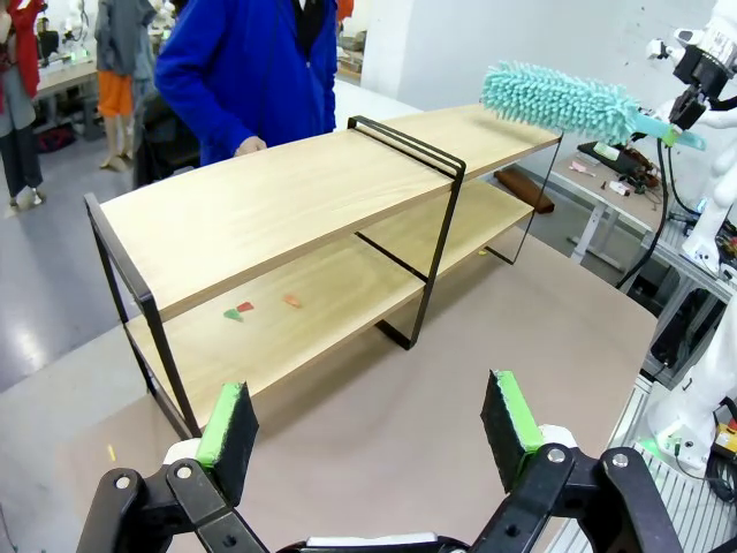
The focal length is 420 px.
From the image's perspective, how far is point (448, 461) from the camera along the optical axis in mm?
587

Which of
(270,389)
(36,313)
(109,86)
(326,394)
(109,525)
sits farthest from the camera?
(109,86)

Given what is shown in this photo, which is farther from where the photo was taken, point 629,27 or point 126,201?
point 629,27

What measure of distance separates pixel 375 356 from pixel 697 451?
823mm

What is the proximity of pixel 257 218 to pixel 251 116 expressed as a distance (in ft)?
1.653

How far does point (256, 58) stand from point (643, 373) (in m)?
2.225

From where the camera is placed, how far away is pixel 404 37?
210.7 cm

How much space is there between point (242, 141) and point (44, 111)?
140.45 inches

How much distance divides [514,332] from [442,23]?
2.144 m

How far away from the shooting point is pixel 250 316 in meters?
0.546

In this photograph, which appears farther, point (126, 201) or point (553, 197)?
point (553, 197)

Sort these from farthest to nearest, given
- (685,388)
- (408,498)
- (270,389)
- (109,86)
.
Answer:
(109,86), (685,388), (408,498), (270,389)

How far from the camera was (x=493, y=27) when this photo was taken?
93.69 inches

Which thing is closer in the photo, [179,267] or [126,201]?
[179,267]

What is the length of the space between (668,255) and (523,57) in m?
2.016

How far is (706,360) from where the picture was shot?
68.1 centimetres

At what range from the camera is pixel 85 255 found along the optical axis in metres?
1.969

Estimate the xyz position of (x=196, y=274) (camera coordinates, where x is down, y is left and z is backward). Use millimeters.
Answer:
(-6, 144, -330)

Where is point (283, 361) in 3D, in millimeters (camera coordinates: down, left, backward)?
(96, 103, -498)

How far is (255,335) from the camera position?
1.714ft

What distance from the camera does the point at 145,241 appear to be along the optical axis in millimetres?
354

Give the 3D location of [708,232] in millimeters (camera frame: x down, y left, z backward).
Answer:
(-224, -1513, -1403)

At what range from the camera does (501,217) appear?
2.727ft
